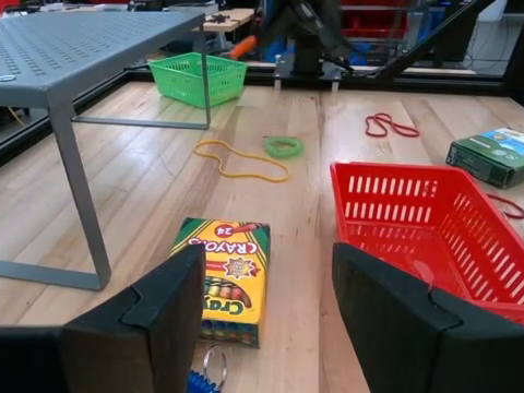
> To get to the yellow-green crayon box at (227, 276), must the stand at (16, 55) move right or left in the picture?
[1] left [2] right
[2] right
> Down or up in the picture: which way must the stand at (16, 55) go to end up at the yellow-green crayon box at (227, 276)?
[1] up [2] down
[2] down
